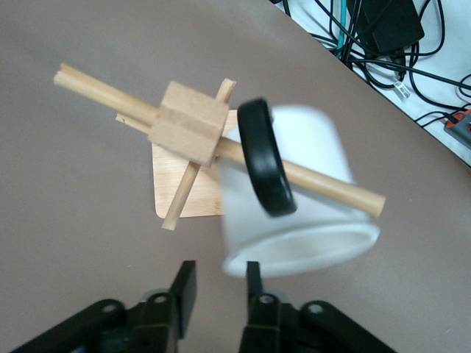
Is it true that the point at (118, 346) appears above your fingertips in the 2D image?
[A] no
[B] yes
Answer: [A] no
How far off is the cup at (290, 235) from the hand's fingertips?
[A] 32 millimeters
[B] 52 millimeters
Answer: [B] 52 millimeters
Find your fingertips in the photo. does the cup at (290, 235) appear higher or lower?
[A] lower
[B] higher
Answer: [B] higher
